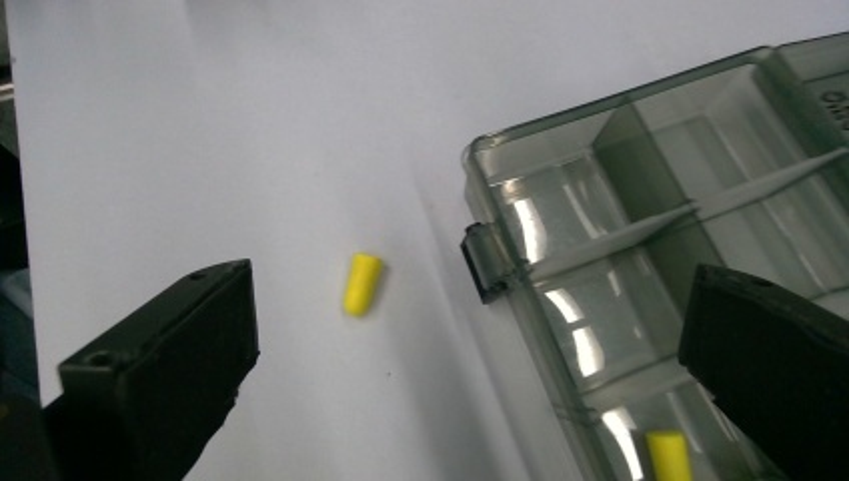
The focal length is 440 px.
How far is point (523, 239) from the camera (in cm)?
18.7
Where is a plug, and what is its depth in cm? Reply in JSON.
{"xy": [361, 283], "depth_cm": 17.3}
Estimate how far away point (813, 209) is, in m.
0.188
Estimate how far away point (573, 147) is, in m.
0.190
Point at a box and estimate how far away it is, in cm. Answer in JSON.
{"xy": [649, 249], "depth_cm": 18.1}
